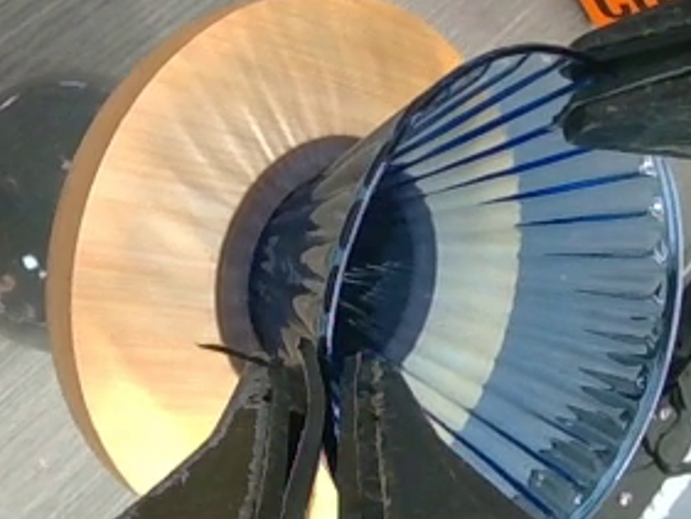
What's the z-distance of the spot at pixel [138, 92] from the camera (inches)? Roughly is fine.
That's 7 in.
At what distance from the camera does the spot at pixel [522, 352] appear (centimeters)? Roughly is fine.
Roughly 21 cm from the viewpoint.
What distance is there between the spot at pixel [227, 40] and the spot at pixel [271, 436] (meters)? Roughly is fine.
0.10 m
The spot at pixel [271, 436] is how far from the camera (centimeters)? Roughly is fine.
Its depth is about 11 cm.
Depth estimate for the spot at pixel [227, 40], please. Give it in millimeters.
Depth: 187 mm.
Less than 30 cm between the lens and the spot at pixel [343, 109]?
yep
